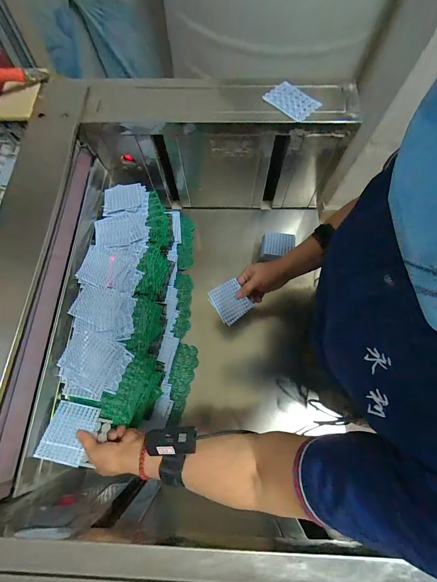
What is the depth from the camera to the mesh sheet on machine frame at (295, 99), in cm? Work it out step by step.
Edge pixels: (271, 88), (310, 115)
Real size across the view ≈ 9.9 cm
Size in the image = √((310 - 271)² + (115 - 88)²) = 47 px
Focal length ≈ 250 px
Depth = focal length · real size / size in the image = 250 · 9.9 / 47 = 52.7 cm
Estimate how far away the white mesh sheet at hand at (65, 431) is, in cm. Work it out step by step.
Edge pixels: (81, 404), (55, 463)
Real size across the view ≈ 11.5 cm
Size in the image = √((81 - 55)² + (463 - 404)²) = 64 px
Depth = focal length · real size / size in the image = 250 · 11.5 / 64 = 44.9 cm
